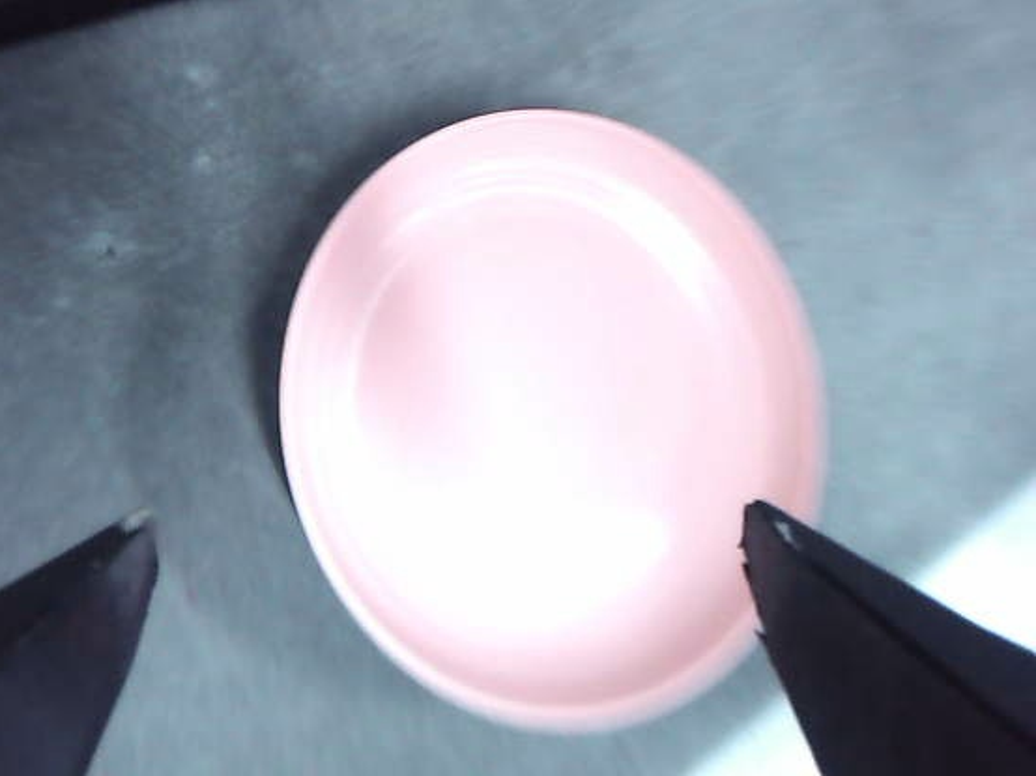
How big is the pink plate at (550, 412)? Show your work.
Real size: about 20.1 cm
Opposite edges: (551, 111), (551, 728)
Size in the image = 728 - 111 = 617 px
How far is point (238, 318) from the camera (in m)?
0.28
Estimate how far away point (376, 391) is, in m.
0.29
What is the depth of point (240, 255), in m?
0.29
